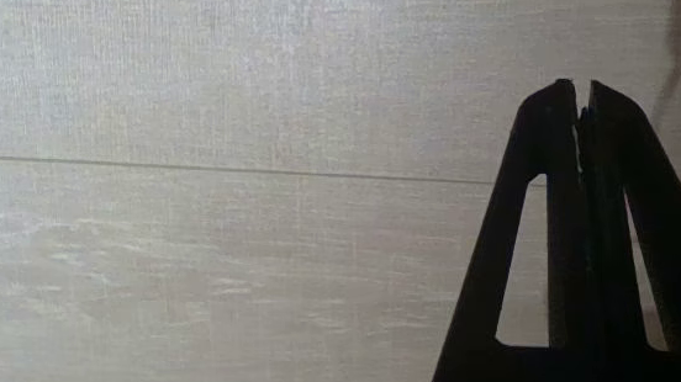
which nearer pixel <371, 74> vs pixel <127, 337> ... pixel <371, 74>
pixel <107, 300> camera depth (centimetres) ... 61.9
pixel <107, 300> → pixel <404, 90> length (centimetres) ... 26.4
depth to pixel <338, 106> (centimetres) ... 53.4
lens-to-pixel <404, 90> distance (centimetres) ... 52.1
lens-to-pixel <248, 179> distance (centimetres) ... 56.5
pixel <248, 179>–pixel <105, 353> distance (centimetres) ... 17.8
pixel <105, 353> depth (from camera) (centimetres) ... 63.5
